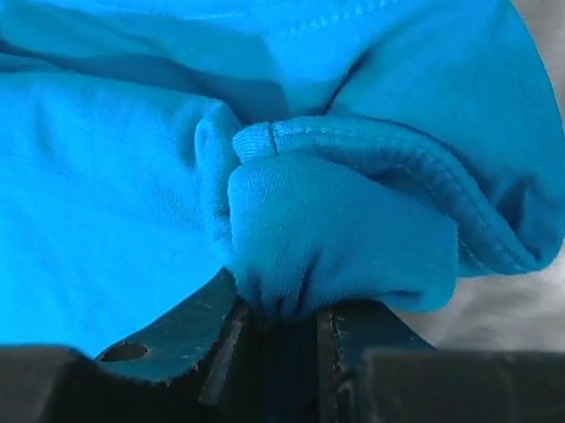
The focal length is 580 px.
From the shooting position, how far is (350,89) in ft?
0.428

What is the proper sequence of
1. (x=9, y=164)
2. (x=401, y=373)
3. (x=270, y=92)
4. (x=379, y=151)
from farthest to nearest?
1. (x=9, y=164)
2. (x=270, y=92)
3. (x=379, y=151)
4. (x=401, y=373)

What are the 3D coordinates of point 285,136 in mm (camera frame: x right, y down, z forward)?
(1, -15, 115)

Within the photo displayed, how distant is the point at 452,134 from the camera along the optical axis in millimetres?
119

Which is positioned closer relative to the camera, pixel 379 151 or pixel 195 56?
pixel 379 151

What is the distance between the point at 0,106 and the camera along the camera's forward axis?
0.166 metres

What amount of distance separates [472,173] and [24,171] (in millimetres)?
126

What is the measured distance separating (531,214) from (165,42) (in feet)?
0.340

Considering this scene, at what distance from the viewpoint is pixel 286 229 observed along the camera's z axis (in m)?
0.097

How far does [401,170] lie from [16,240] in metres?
0.135

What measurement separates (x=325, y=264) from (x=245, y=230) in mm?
15

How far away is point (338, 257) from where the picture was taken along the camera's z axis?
0.100 metres

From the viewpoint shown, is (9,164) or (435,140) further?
(9,164)

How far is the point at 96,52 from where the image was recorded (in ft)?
0.532

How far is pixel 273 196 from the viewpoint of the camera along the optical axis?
0.098 metres

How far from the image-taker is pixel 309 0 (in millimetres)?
137

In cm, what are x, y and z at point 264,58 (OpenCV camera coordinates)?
(-0.5, -4.0, 14.9)

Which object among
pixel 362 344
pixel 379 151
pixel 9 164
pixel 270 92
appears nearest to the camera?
pixel 362 344

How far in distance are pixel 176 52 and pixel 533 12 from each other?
9.3 centimetres

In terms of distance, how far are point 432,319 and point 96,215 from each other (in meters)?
0.109

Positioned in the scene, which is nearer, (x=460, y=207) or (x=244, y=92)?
(x=460, y=207)

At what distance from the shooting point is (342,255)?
100 millimetres

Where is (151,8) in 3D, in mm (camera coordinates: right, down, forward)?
(-36, -55, 156)
